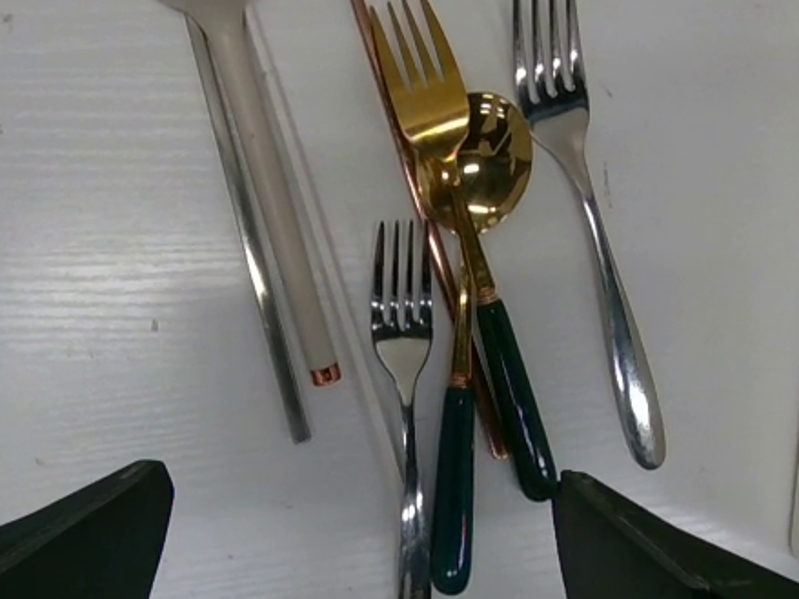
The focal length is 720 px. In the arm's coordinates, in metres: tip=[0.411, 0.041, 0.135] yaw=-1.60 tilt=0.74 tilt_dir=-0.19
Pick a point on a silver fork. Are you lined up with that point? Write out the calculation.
Silver fork: at (554, 91)
Going straight down, the gripper lands at: (322, 398)
Offset right in the picture ≈ 0.082 m
Offset up in the picture ≈ 0.110 m
Picture right, in the arm's axes = (cos(yaw), sin(yaw)) = (cos(-1.60), sin(-1.60)) = (-0.029, -1.000)
Picture up, in the arm's axes = (-sin(yaw), cos(yaw)) = (1.000, -0.029)
Move = offset right × picture right + offset up × picture up = 0.082 × (-0.029, -1.000) + 0.110 × (1.000, -0.029) = (0.108, -0.085) m
Target = tip + move = (0.411, 0.041) + (0.108, -0.085) = (0.519, -0.044) m
Length of the move = √(0.108² + (-0.085)²) = 0.137 m
Lined up (within 0.02 m)? 0.137 ≥ 0.02, so no
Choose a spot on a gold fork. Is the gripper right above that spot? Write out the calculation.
Gold fork: at (428, 95)
Going straight down, the gripper lands at: (322, 398)
Offset right in the picture ≈ 0.034 m
Offset up in the picture ≈ 0.104 m
Picture right, in the arm's axes = (cos(yaw), sin(yaw)) = (cos(-1.60), sin(-1.60)) = (-0.029, -1.000)
Picture up, in the arm's axes = (-sin(yaw), cos(yaw)) = (1.000, -0.029)
Move = offset right × picture right + offset up × picture up = 0.034 × (-0.029, -1.000) + 0.104 × (1.000, -0.029) = (0.103, -0.037) m
Target = tip + move = (0.411, 0.041) + (0.103, -0.037) = (0.514, 0.004) m
Length of the move = √(0.103² + (-0.037)²) = 0.109 m
Lined up (within 0.02 m)? 0.109 ≥ 0.02, so no
